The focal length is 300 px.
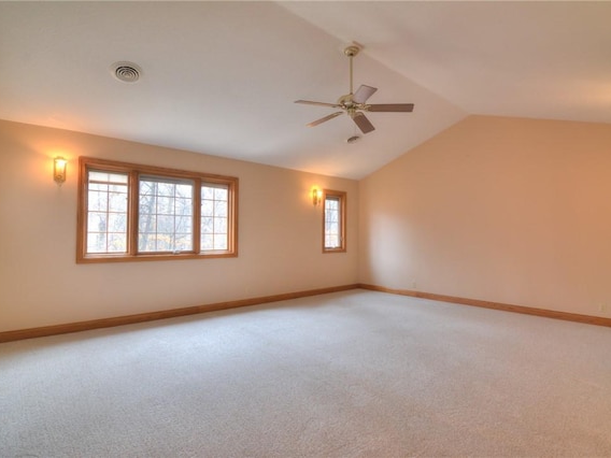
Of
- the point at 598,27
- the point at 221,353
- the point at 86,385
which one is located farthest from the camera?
the point at 221,353

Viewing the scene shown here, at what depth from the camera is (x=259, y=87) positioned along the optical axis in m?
3.67

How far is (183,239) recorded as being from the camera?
502 cm

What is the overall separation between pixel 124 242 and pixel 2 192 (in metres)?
1.37

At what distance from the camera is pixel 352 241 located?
7.31 metres

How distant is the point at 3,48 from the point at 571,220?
279 inches

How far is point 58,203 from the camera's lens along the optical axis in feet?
12.9

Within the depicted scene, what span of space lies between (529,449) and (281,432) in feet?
4.88

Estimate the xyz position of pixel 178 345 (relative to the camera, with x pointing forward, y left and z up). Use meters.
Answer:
(3.49, 1.45, -1.33)

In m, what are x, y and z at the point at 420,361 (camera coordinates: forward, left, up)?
(3.01, -1.15, -1.33)

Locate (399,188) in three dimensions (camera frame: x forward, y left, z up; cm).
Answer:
(658, -206, 88)

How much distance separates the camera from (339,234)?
7.23 meters

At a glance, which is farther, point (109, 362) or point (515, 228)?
point (515, 228)

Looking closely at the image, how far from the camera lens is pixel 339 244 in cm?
719

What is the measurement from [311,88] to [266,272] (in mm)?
3369

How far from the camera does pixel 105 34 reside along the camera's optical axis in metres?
2.70

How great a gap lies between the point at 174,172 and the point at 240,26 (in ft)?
8.72

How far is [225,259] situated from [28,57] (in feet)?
11.3

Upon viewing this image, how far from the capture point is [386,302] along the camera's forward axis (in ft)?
18.8

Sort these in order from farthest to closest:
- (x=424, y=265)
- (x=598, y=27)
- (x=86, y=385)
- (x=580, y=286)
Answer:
(x=424, y=265) → (x=580, y=286) → (x=86, y=385) → (x=598, y=27)

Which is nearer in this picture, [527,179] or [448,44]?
[448,44]

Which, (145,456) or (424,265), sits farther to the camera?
(424,265)

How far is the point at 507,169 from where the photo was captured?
5.12 m
